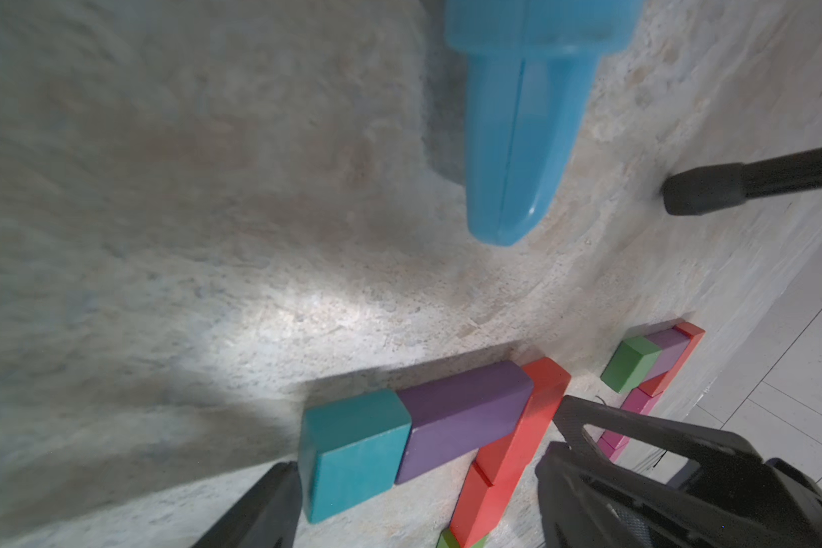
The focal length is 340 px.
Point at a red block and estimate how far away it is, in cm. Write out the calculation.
Location: (502, 458)
Opposite edges: (491, 482), (554, 362)
Size in pixels = sqrt((554 - 491)^2 + (482 - 362)^2) = 136 px
Real size: about 6.4 cm
Depth = focal length * real size / size in pixels = 340 * 6.4 / 136 = 16.0 cm
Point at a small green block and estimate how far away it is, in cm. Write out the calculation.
Location: (636, 354)
Opposite edges: (614, 390), (646, 339)
Size in pixels = sqrt((646 - 614)^2 + (390 - 339)^2) = 60 px
Real size: about 3.7 cm
Depth = focal length * real size / size in pixels = 340 * 3.7 / 60 = 21.0 cm
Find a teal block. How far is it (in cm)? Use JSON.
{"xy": [356, 431], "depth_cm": 9.2}
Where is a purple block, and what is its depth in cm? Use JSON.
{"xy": [466, 408], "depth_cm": 11.4}
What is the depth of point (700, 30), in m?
0.109
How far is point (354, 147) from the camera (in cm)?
6.8
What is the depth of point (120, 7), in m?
0.043
